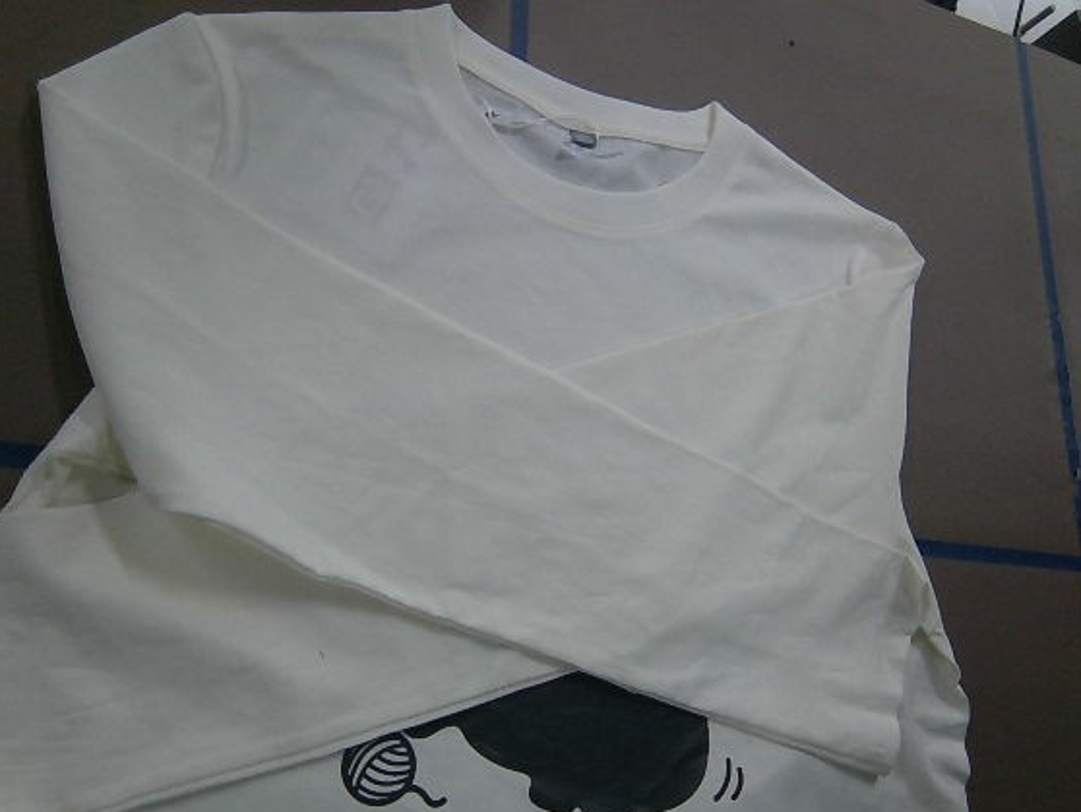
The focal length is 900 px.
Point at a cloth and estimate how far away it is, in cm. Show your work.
Location: (491, 425)
Endpoints: (33, 466), (897, 466)
Size in pixels = 897 - 33 = 864 px
Actual size ≈ 43.6 cm
Distance from the camera = focal length * actual size / size in pixels = 900 * 43.6 / 864 = 45.4 cm
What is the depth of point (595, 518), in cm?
44.2
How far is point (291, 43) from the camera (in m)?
0.44
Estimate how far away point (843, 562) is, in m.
0.49
